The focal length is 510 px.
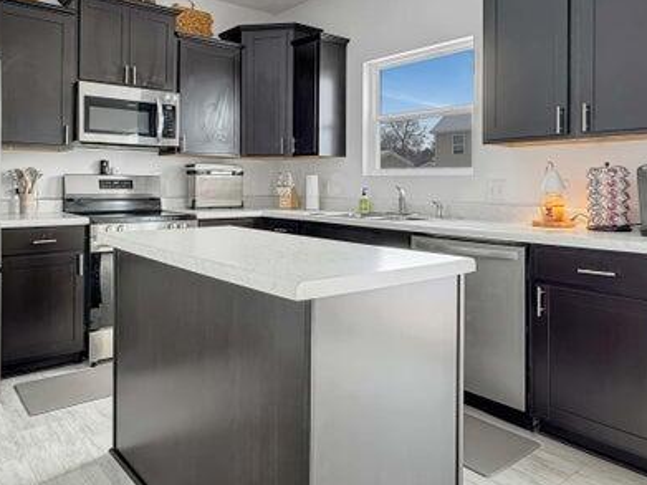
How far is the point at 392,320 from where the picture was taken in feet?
4.79

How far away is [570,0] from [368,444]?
241cm

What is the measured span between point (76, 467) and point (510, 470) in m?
1.81

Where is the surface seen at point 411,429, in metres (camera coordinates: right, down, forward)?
(0.23, 0.51, 1.55)

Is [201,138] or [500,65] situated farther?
[201,138]

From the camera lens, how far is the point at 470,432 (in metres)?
2.75

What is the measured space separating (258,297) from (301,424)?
0.32m

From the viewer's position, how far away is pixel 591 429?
258 centimetres

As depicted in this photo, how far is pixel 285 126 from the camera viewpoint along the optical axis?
4.29 meters

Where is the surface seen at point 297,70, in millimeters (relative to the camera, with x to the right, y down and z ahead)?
(-235, -1486, 4300)

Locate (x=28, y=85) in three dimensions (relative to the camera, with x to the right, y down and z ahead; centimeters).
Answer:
(-196, -104, 306)

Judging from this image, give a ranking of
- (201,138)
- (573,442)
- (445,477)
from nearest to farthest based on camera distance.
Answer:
1. (445,477)
2. (573,442)
3. (201,138)

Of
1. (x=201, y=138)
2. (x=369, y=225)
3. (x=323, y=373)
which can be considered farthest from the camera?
(x=201, y=138)

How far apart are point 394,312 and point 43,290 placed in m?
2.47

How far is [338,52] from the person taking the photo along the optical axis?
4251mm

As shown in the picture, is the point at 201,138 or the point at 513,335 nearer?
the point at 513,335

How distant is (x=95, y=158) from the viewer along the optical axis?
3758mm

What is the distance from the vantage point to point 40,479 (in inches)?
80.0

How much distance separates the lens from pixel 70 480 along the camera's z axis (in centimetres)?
204

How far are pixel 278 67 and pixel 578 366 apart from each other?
9.94ft

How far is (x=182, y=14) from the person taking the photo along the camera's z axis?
4.06 m

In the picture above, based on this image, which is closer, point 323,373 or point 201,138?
point 323,373

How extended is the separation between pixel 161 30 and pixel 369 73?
1.72 meters
